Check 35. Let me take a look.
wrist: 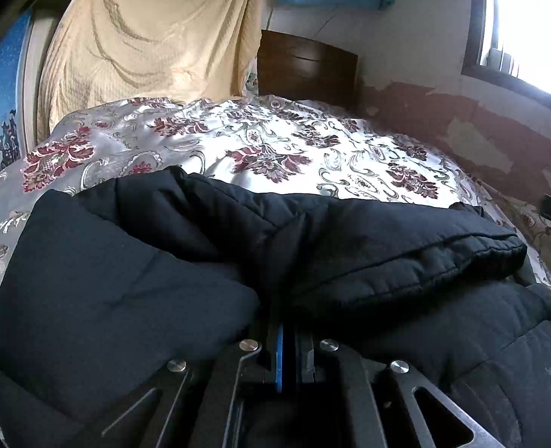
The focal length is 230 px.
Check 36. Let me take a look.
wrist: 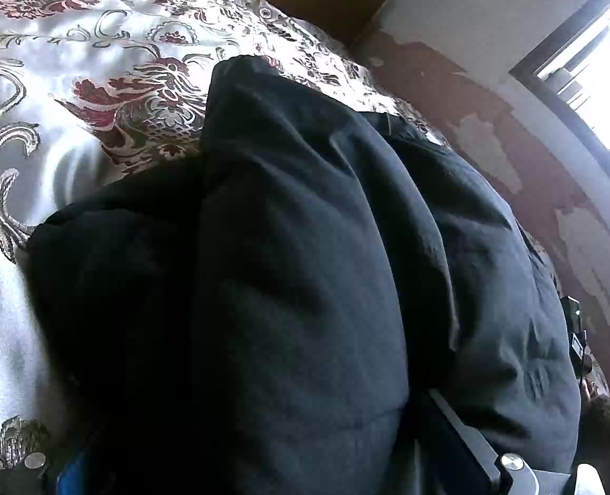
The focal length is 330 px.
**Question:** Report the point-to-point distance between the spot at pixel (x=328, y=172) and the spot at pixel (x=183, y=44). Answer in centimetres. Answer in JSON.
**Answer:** {"value_cm": 31.3}

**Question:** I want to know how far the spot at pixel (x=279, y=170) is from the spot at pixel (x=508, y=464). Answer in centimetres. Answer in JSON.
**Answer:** {"value_cm": 10.3}

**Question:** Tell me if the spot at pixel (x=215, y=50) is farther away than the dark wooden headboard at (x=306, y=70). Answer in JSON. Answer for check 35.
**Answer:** {"value": false}

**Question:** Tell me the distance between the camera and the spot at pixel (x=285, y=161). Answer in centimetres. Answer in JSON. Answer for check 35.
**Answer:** {"value_cm": 35.6}

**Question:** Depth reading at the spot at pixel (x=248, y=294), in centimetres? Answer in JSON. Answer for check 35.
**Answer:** {"value_cm": 11.4}

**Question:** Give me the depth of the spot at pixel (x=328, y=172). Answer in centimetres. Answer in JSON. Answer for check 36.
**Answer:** {"value_cm": 9.9}

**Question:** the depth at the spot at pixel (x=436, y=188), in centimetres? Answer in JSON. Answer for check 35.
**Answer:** {"value_cm": 46.1}

